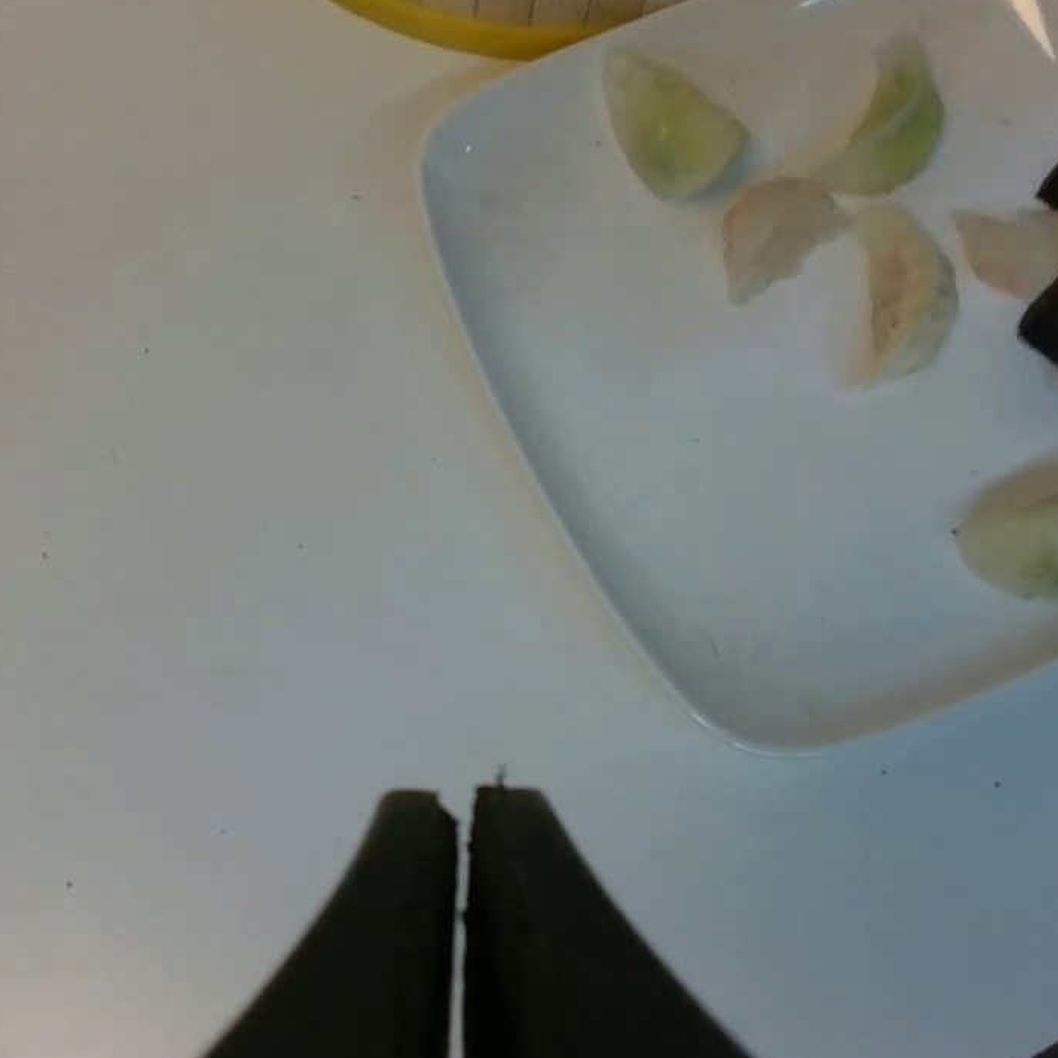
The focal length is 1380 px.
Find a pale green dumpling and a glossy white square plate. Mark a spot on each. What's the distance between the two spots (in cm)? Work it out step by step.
Pale green dumpling: pixel (678, 136), depth ≈ 43.6 cm
Glossy white square plate: pixel (759, 495), depth ≈ 42.1 cm
Difference across the image ≈ 11.6 cm
Depth difference = 43.6 − 42.1 = 1.5 cm
Straight-line distance = √(difference across the image² + depth difference²) = √(11.6² + 1.5²) = 11.7 cm
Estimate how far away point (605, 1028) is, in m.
0.08
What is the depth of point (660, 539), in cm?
41.4
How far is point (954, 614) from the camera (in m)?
0.41
